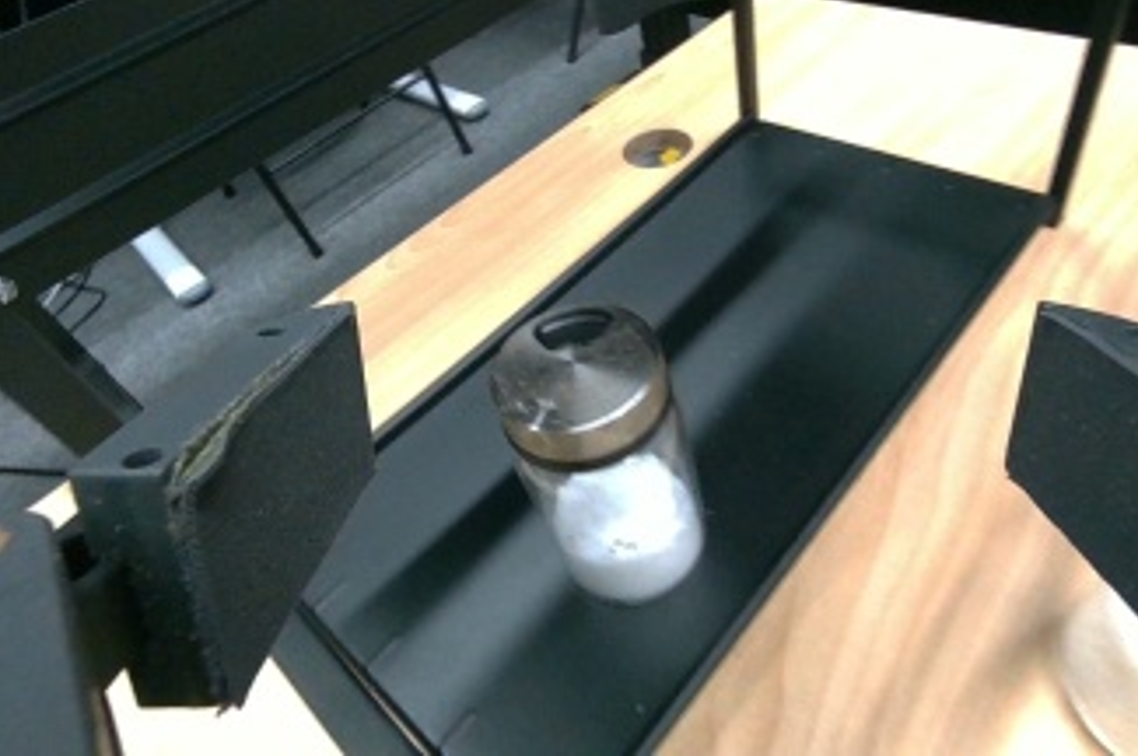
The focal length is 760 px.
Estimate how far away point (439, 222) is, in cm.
47.7
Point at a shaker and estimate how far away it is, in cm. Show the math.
Position in the image: (583, 383)
Opposite edges: (524, 480), (680, 428)
Size in pixels = sqrt((680 - 524)^2 + (480 - 428)^2) = 164 px
True size ≈ 5.0 cm
Depth = focal length * true size / size in pixels = 760 * 5.0 / 164 = 23.2 cm
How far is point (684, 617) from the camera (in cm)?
26.2
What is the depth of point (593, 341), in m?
0.23
